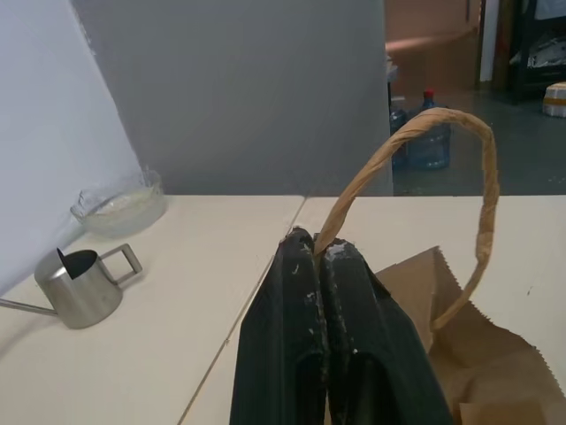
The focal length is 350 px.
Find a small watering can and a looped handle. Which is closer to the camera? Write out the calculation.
Small watering can: pixel (75, 281), depth: about 40.6 cm
Looped handle: pixel (368, 172), depth: about 8.9 cm
Comparison: 8.9 < 40.6
Closer: looped handle
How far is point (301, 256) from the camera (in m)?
0.077
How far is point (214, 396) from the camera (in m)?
0.313
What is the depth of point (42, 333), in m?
0.437
